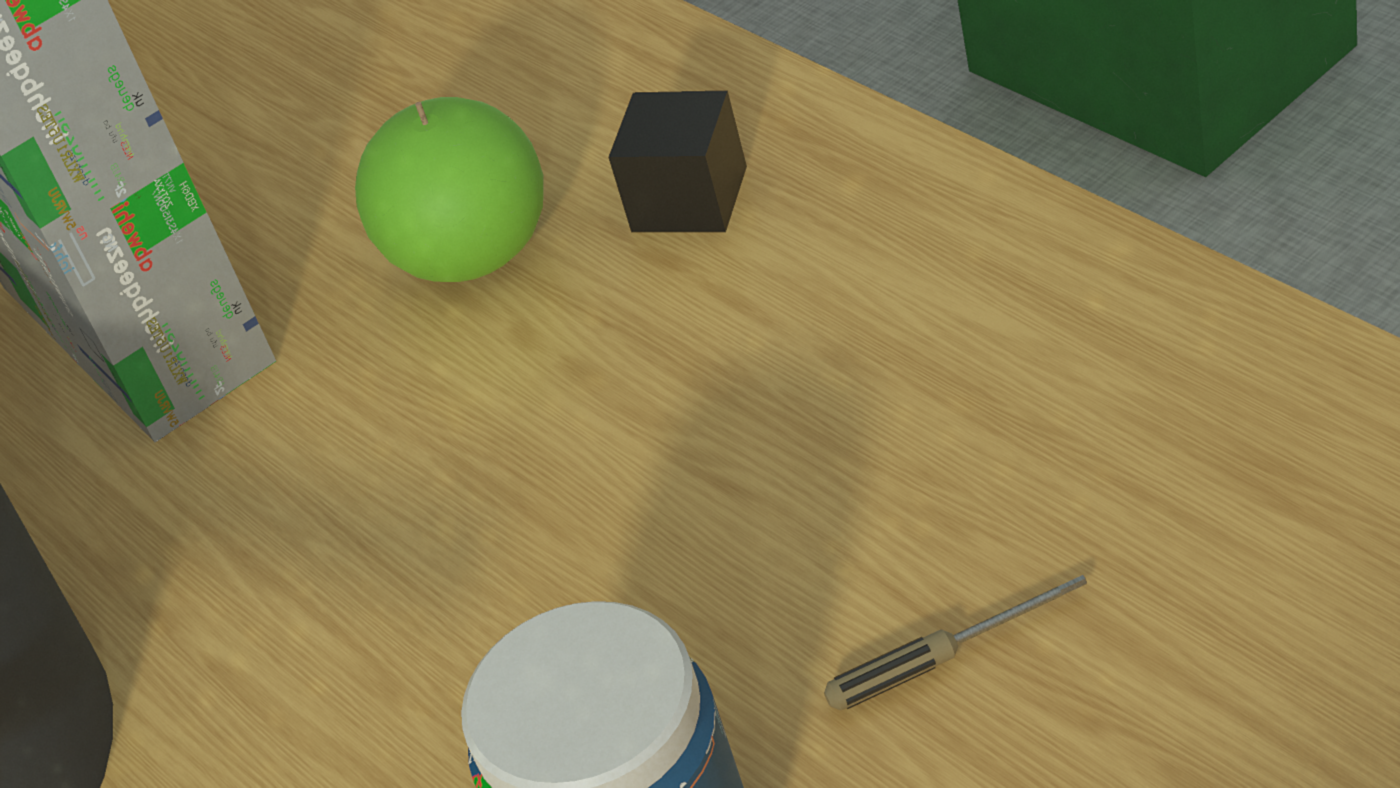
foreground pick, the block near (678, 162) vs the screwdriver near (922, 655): the screwdriver
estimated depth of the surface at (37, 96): 87.4 cm
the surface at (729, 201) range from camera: 100.6 cm
